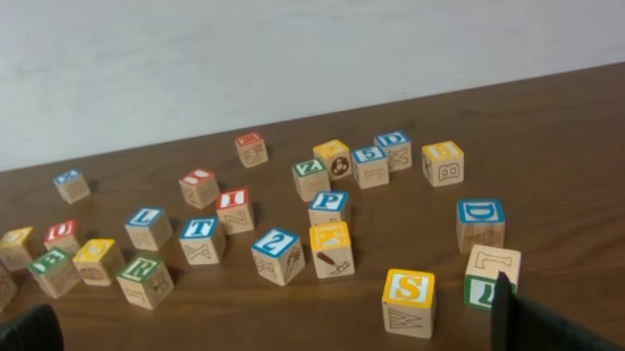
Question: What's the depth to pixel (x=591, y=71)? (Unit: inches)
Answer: 23.6in

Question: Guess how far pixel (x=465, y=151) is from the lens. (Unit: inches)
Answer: 18.7in

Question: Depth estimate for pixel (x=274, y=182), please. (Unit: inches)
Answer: 19.0in

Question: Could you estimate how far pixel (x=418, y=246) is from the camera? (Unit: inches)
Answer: 14.2in

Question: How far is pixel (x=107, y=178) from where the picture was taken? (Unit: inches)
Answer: 22.1in

